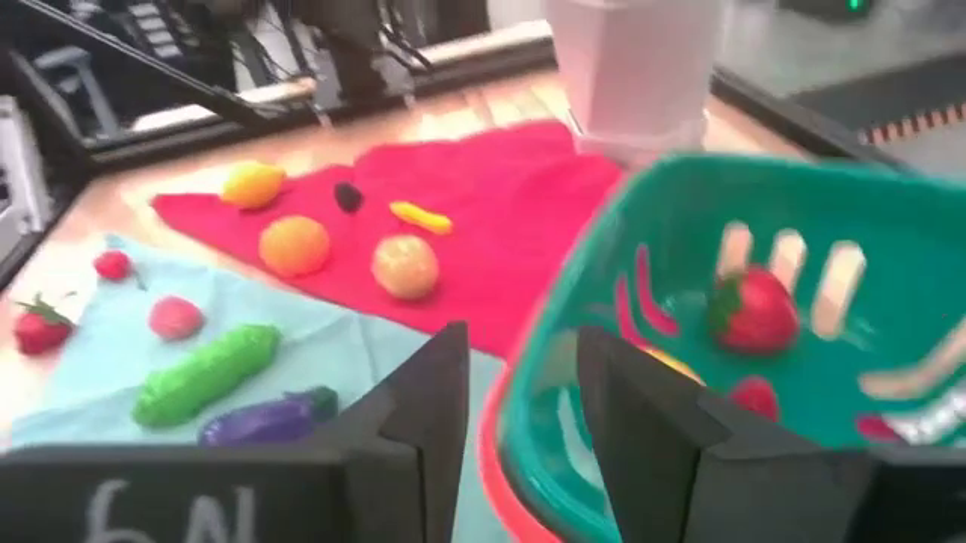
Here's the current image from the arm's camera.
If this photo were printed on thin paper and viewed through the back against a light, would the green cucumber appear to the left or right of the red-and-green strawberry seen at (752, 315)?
Right
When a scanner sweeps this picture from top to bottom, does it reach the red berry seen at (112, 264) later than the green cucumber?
No
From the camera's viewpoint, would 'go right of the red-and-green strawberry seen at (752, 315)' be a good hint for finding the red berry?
No
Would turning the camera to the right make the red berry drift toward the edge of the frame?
Yes
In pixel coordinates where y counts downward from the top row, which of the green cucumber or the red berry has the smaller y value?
The red berry
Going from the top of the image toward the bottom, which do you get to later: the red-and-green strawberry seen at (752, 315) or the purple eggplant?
The purple eggplant
